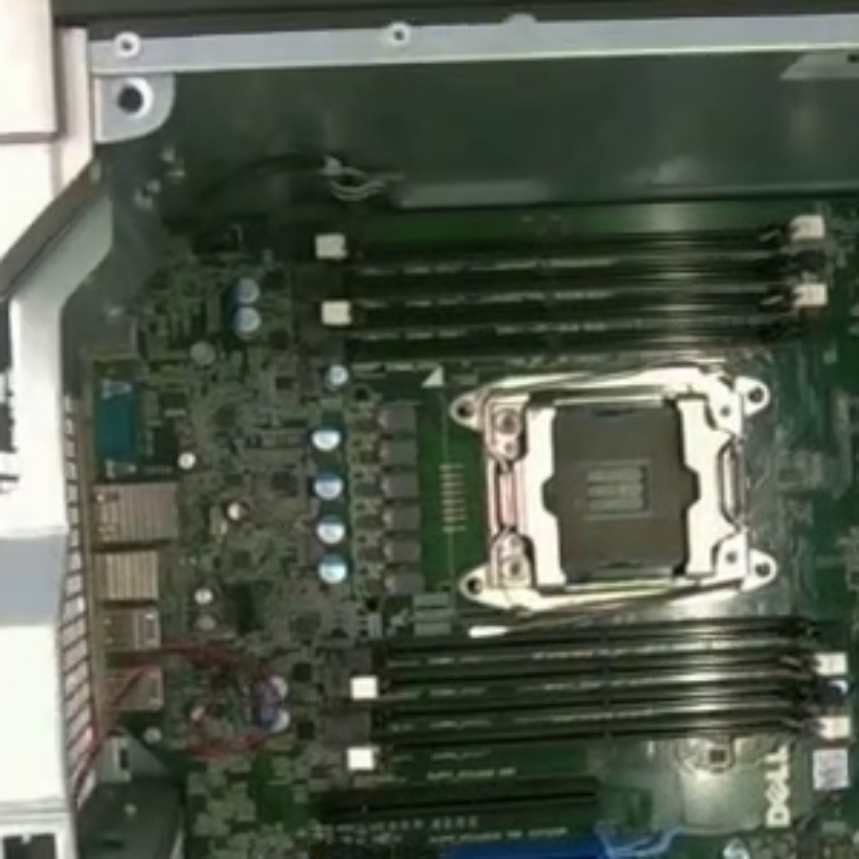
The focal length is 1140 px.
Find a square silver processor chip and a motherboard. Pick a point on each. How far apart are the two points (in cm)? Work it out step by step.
Square silver processor chip: pixel (613, 501), depth ≈ 36.0 cm
Motherboard: pixel (498, 524), depth ≈ 35.8 cm
Difference in the image plane ≈ 3.8 cm
Depth difference = 36.0 - 35.8 = 0.2 cm
Distance = √(difference in the image plane² + depth difference²) = √(3.8² + 0.2²) = 3.8 cm
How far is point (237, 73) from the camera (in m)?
0.211
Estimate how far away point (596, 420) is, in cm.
35.9
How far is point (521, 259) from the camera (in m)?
0.356
